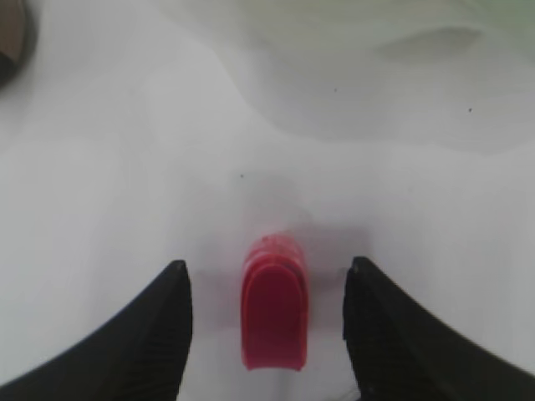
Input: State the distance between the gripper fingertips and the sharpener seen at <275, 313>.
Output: 0.013 m
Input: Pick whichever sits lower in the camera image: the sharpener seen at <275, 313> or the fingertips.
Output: the sharpener seen at <275, 313>
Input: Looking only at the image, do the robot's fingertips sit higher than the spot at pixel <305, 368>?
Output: yes
